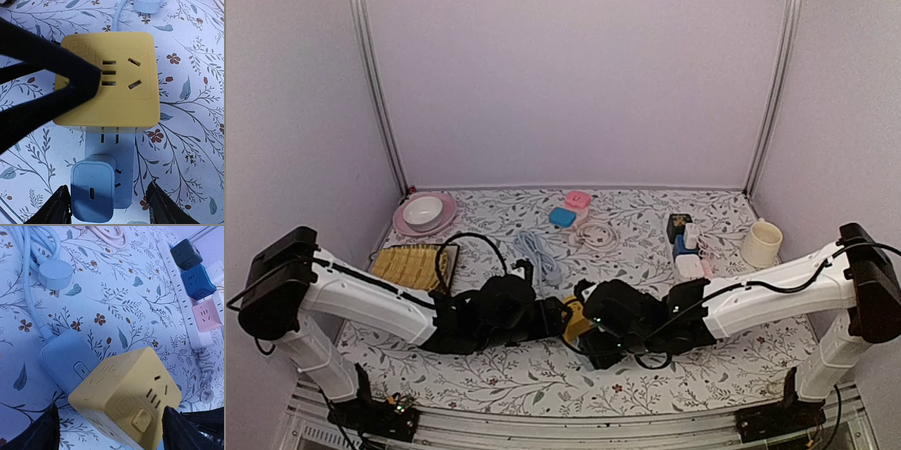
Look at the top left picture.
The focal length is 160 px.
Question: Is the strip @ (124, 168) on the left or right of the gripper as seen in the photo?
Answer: right

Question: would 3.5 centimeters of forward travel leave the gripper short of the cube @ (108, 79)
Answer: No.

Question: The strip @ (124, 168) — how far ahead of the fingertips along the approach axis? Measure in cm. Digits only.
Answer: 3.5

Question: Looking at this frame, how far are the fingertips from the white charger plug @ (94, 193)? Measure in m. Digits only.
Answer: 0.010

